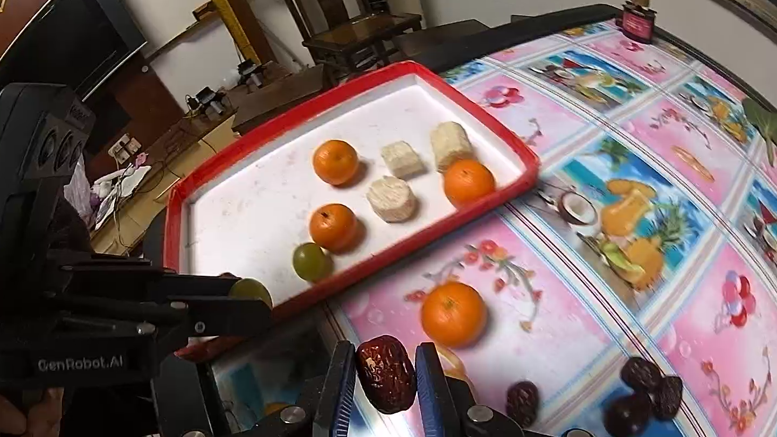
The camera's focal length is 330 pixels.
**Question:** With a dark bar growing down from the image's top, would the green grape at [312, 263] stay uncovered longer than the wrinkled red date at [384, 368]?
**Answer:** No.

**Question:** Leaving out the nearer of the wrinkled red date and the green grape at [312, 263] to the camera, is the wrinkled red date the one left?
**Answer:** No.

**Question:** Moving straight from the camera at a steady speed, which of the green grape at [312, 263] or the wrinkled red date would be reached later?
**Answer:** The green grape.

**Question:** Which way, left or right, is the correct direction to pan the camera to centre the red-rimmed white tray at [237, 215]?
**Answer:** Left.

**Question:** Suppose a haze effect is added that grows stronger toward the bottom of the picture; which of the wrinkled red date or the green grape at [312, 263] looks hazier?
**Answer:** The wrinkled red date.

